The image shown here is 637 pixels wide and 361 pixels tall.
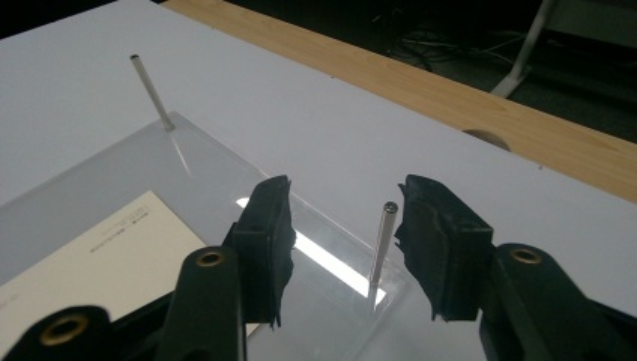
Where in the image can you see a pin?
(382,239)

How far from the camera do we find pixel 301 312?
0.586 ft

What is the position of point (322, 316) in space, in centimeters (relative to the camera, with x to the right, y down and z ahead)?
(0.2, 7.4, 17.7)

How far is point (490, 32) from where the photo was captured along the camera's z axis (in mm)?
1682

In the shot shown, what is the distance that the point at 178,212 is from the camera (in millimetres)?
225

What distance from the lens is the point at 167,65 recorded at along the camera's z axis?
360mm

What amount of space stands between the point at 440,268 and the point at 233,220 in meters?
0.168

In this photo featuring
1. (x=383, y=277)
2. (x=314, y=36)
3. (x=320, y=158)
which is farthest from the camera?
(x=314, y=36)

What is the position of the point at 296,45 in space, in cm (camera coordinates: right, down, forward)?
(-2.7, -17.3, 42.0)

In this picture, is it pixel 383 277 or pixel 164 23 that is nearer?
pixel 383 277

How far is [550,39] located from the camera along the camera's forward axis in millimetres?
1645

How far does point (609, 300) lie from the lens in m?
0.177

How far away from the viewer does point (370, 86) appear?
0.355 metres

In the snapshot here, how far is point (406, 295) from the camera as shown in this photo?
18.3 centimetres

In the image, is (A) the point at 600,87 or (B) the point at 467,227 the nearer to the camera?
(B) the point at 467,227

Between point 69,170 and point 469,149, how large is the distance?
316mm

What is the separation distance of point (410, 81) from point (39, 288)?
359 millimetres

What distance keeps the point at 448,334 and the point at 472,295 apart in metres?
0.116
